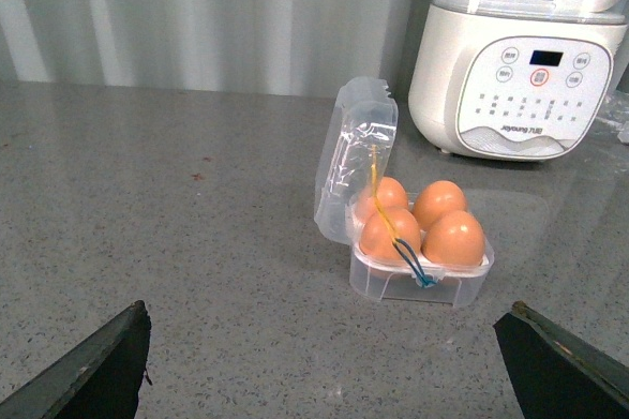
> Where is the egg @ 453,241 left-right relative to the gripper fingers, and how far? A rough figure will do. Answer in a sentence.
The arm's lateral step to align the jaws with the egg @ 453,241 is 0.11 meters right.
> Estimate the camera's range to the egg @ 453,241. A rough figure will do. Answer in a sentence.
The camera sees the egg @ 453,241 at a depth of 0.29 meters.
